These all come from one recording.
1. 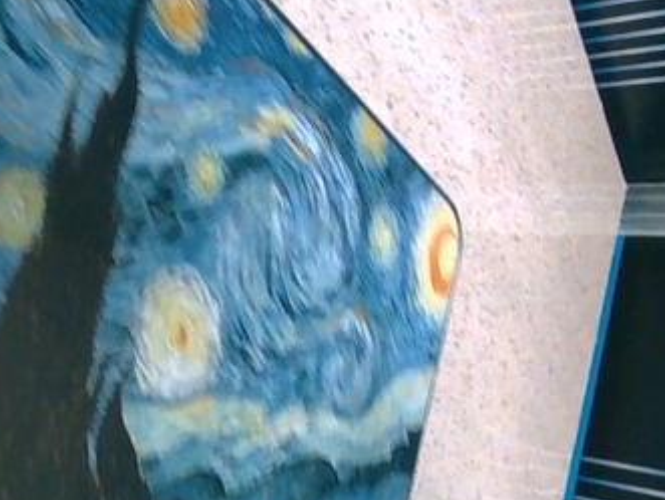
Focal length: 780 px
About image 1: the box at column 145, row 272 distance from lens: 125mm
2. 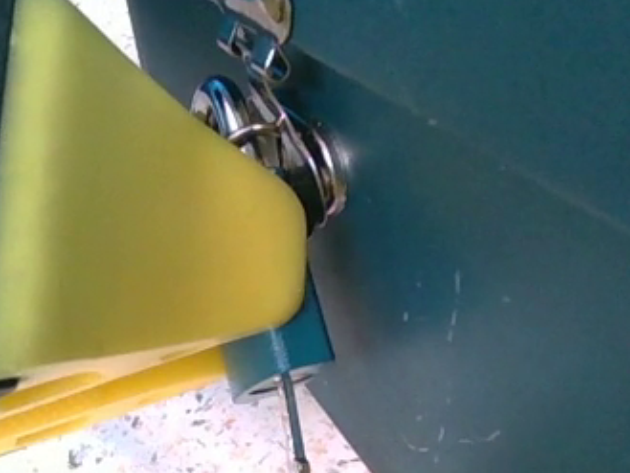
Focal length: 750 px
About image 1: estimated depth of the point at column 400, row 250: 206mm
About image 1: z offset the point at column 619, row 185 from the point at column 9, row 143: 661mm
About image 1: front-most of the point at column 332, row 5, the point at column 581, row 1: the point at column 332, row 5
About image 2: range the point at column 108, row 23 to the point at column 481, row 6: 371mm
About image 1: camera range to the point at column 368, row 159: 190mm
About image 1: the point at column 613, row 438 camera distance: 743mm
